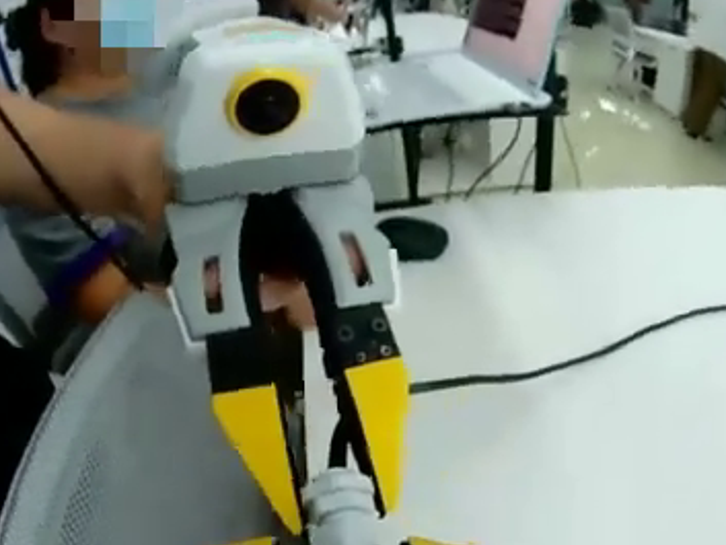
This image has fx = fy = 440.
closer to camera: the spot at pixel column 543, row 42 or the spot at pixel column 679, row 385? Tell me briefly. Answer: Pretty sure it's the spot at pixel column 679, row 385.
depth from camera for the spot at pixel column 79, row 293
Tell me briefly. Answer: 0.462 m, roughly.
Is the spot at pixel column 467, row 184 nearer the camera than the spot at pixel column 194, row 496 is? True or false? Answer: false
